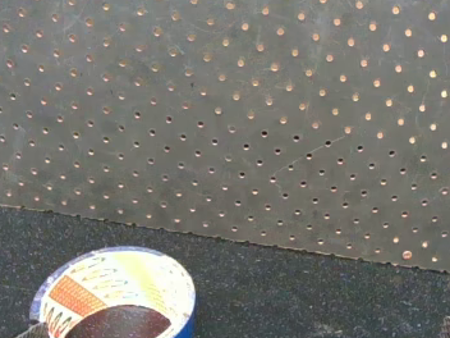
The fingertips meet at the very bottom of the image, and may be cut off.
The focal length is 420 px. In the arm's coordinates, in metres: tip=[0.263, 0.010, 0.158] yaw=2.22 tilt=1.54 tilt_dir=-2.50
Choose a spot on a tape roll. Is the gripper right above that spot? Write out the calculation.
Tape roll: pixel (114, 332)
Spot straight below the gripper: below the image
Offset right in the image ≈ -0.070 m
Offset up in the image ≈ 0.124 m
Image right, in the arm's axes = (cos(yaw), sin(yaw)) = (cos(2.22), sin(2.22)) = (-0.605, 0.797)
Image up, in the arm's axes = (-sin(yaw), cos(yaw)) = (-0.797, -0.605)
Move = offset right · image right + offset up · image up = -0.070 · (-0.605, 0.797) + 0.124 · (-0.797, -0.605) = (-0.056, -0.131) m
New position = tip + move = (0.263, 0.010) + (-0.056, -0.131) = (0.207, -0.121) m
Distance to move = √((-0.056)² + (-0.131)²) = 0.142 m
Lined up (within 0.02 m)? 0.142 ≥ 0.02, so no
